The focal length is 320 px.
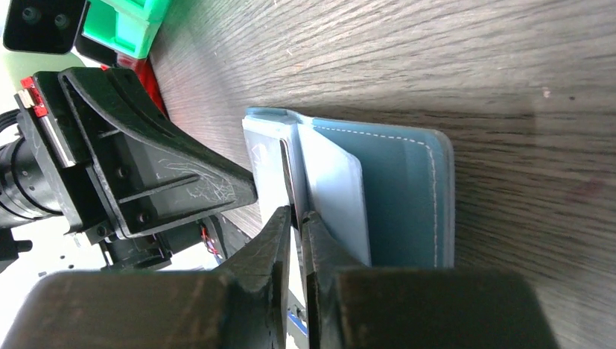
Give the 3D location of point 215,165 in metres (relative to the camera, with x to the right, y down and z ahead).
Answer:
(-0.053, -0.005, 0.184)

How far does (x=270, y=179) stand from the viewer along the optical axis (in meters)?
0.16

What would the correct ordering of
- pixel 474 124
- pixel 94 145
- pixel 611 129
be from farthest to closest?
1. pixel 94 145
2. pixel 474 124
3. pixel 611 129

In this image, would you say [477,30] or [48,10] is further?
[48,10]

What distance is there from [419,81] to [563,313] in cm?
7.2

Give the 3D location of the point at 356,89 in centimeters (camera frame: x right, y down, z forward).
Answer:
(1.8, -3.1, 11.7)

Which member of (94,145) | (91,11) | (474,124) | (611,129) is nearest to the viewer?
(611,129)

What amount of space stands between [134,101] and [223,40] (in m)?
0.07

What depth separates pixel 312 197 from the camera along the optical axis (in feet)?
0.45

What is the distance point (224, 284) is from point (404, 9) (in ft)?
0.28

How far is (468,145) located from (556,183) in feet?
0.07

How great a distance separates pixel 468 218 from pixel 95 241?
184 millimetres

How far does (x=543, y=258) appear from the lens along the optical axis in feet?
0.27

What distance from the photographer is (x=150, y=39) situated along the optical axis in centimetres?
27.5

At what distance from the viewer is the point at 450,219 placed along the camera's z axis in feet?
0.29

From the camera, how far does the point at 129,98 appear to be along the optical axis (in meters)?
0.19

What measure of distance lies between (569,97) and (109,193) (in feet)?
0.66

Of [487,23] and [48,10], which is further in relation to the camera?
[48,10]

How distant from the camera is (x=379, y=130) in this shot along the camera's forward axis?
0.319 ft

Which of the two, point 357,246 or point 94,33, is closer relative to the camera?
point 357,246

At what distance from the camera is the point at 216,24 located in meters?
0.20

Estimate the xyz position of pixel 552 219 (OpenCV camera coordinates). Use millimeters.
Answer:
(58, 11, 77)

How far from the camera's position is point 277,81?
16.4cm
